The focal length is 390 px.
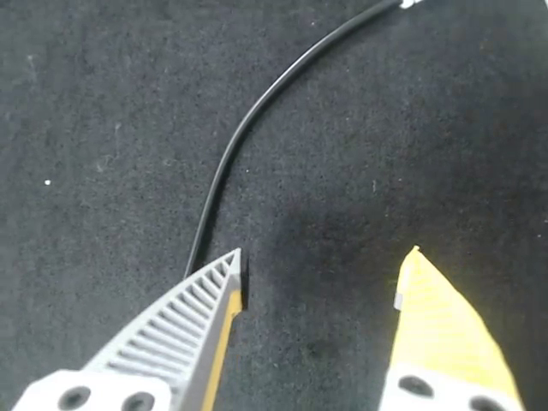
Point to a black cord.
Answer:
[232, 145]

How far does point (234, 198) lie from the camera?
148mm

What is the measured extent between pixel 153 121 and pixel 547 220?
0.482 ft

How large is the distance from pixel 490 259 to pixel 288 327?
7.6 cm

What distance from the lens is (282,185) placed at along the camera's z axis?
14.5 cm

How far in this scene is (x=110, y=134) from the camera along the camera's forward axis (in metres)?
0.153

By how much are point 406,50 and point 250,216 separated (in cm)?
8.2

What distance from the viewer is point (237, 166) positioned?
147 mm

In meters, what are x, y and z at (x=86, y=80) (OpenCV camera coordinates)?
(-0.070, -0.047, 0.154)

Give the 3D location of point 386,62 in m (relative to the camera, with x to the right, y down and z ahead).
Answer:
(0.044, -0.050, 0.140)

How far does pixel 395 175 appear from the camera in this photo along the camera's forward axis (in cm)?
14.1

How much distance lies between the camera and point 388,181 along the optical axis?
141 millimetres

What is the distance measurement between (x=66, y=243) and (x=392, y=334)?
0.130 m

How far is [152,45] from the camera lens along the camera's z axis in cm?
15.0

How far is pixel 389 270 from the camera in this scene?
14.2 cm
